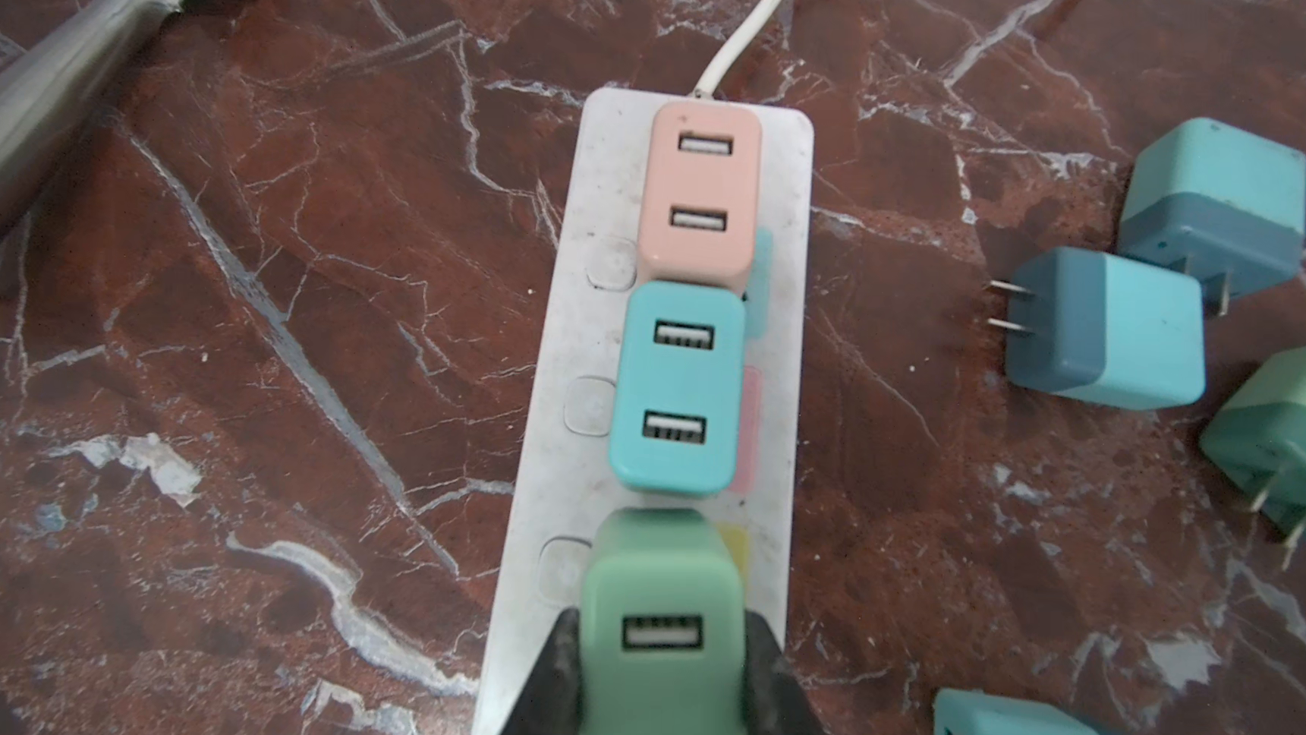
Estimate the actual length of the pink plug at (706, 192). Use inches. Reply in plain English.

The longest visible dimension of the pink plug at (706, 192) is 1.6 inches.

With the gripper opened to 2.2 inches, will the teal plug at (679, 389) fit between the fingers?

yes

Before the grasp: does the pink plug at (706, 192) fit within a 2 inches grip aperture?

yes

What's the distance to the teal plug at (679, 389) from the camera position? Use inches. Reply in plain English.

The depth of the teal plug at (679, 389) is 4.1 inches.

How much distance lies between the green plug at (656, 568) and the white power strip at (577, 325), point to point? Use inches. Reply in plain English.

The distance from the green plug at (656, 568) to the white power strip is 3.5 inches.

